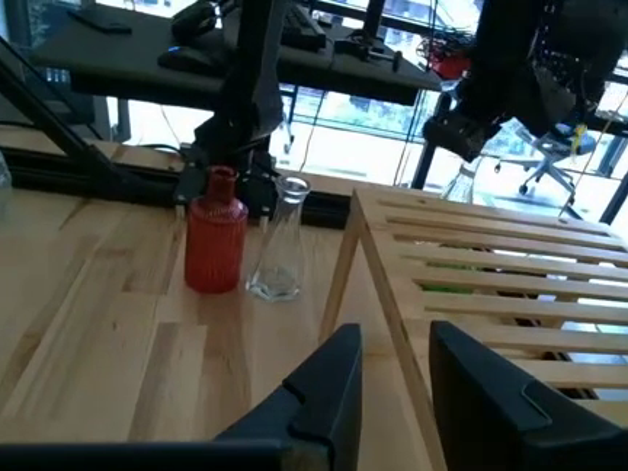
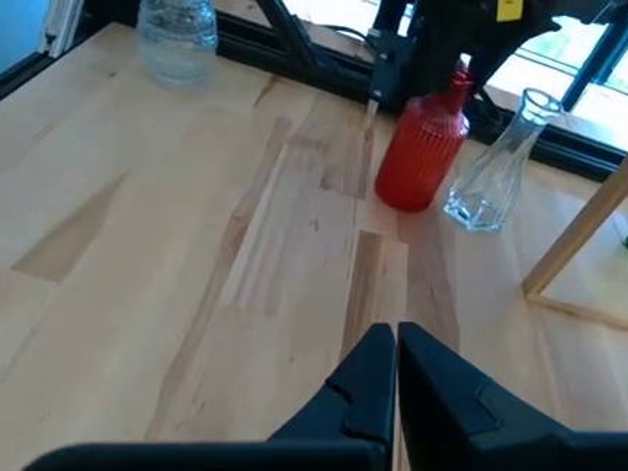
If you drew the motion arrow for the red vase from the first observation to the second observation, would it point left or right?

right

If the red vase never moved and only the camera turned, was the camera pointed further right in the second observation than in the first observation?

no

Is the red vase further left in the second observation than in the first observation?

no

